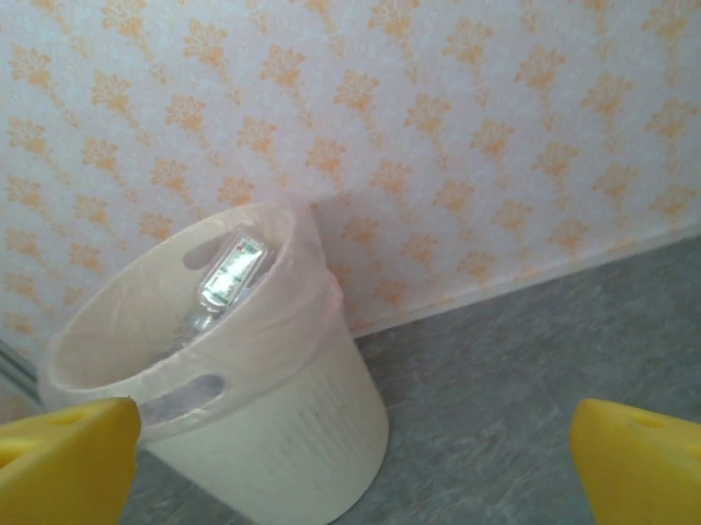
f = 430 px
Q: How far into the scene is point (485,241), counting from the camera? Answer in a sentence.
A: I'd say 648 millimetres.
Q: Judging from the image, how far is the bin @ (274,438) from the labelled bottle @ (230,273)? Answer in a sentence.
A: That's roughly 178 millimetres.
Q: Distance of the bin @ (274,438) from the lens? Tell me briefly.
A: Around 379 millimetres.
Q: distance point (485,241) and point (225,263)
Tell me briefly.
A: About 387 millimetres apart.
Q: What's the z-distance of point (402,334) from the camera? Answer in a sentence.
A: It's about 665 millimetres away.
